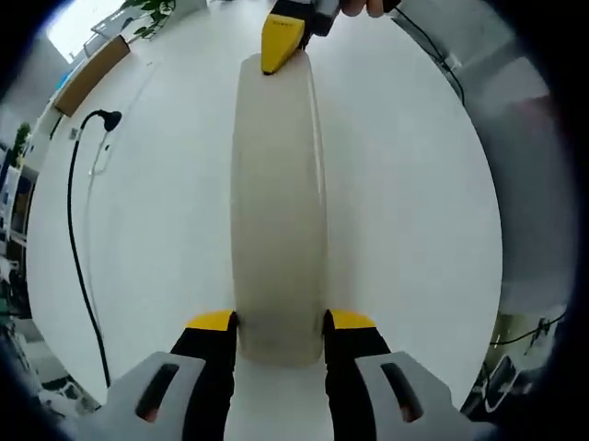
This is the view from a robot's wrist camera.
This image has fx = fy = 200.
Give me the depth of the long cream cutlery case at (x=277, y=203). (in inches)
4.2 inches
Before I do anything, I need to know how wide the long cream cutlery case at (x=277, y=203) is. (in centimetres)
5.4 centimetres
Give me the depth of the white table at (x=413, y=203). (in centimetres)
15.9 centimetres
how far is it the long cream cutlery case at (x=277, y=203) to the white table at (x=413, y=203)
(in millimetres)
138 millimetres
